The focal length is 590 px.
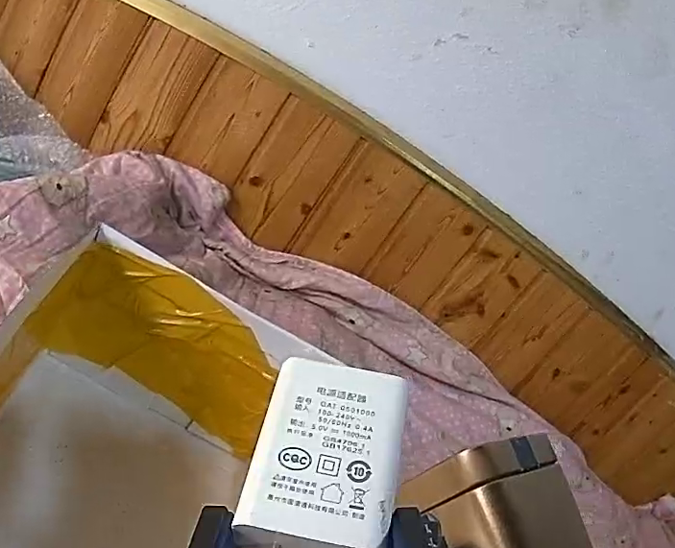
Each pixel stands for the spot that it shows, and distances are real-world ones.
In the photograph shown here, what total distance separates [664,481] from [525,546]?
926mm

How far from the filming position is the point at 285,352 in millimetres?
399

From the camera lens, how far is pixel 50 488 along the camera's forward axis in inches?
12.35

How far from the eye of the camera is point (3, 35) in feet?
1.961

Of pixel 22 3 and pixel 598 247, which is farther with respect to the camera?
pixel 598 247

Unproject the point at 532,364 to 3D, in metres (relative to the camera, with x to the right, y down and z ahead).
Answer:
(0.267, 0.117, 0.769)

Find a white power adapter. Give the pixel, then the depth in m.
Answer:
(324,464), 0.114 m

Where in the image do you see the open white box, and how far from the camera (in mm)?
[60, 488], 318 mm

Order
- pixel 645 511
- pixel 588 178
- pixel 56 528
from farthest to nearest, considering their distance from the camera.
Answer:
pixel 645 511
pixel 588 178
pixel 56 528

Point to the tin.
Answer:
(510,515)

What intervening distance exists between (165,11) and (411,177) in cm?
33.8

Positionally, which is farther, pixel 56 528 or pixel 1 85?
pixel 1 85

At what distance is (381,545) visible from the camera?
0.102m

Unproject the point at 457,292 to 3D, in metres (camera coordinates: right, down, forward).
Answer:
(0.150, 0.021, 0.731)

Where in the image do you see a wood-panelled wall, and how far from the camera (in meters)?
(309, 151), 0.664 meters

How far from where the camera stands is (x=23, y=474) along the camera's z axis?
30.8cm

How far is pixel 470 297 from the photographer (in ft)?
2.405

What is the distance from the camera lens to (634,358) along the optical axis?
0.761m

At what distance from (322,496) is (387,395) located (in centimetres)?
2.8

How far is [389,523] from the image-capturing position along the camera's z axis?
0.107 m

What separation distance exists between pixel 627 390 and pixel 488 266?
0.304 m
